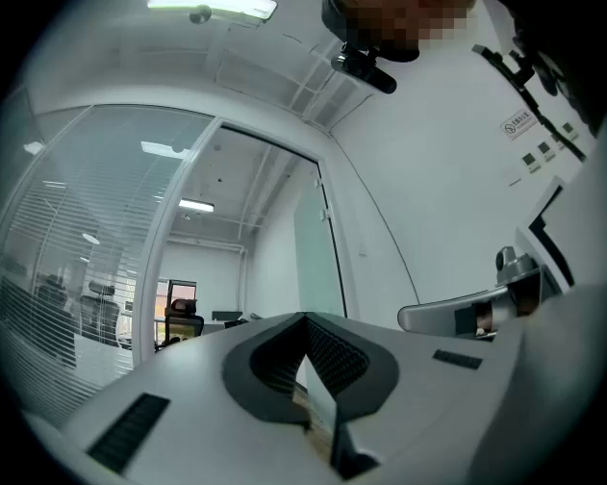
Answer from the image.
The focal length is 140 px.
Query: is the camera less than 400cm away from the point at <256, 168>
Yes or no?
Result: Yes
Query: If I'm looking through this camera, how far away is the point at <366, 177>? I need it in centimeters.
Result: 112.4cm
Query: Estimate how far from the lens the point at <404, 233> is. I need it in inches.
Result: 32.0in
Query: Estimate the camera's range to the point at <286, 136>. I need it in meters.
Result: 1.158m
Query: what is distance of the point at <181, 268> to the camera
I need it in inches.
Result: 131.7in
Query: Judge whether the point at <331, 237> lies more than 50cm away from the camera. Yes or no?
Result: Yes
